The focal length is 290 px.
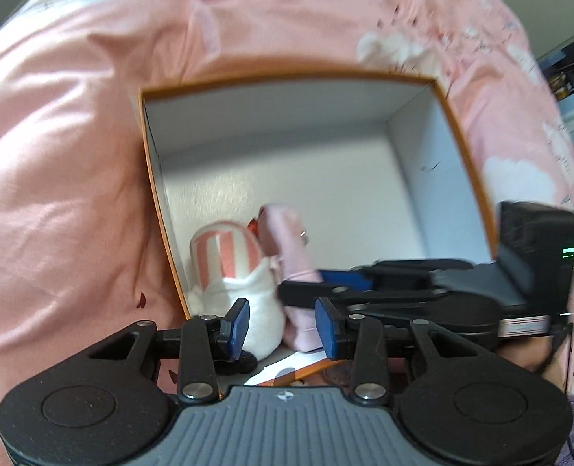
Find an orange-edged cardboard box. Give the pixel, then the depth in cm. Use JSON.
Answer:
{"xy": [456, 132], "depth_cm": 27.6}

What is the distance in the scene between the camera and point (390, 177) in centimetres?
34.3

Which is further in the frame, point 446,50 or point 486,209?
point 446,50

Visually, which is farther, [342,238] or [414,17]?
[414,17]

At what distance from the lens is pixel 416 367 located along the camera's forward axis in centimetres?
8.0

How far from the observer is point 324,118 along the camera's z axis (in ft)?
0.98

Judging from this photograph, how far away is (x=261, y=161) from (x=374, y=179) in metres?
0.14

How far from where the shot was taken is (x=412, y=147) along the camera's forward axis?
33.8 cm

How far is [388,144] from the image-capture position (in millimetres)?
351

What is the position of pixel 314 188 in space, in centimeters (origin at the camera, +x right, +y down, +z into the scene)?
(2.7, -4.4, 29.6)

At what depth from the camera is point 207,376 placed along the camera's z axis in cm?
6.7

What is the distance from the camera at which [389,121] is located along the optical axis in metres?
0.33

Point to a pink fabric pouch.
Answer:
(291,248)

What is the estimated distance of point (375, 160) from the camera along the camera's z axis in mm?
337

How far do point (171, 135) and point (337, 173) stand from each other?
0.17 metres

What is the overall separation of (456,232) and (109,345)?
0.33 meters

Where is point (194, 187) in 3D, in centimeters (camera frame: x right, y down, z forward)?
(-8.0, -4.0, 24.8)

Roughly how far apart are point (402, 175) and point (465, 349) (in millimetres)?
311

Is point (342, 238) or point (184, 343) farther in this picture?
point (342, 238)
